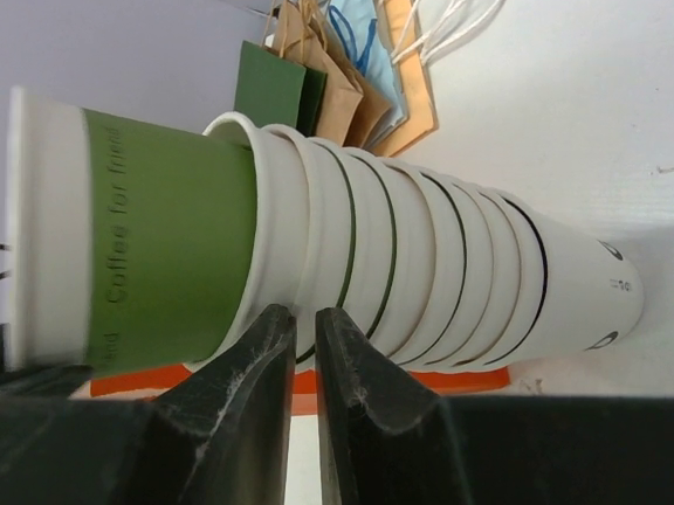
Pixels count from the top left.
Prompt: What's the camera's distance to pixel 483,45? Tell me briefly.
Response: Roughly 40.1 centimeters from the viewpoint.

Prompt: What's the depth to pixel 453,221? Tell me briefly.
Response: Roughly 19.3 centimeters.

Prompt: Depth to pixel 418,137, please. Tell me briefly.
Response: Somewhere near 44.6 centimeters.

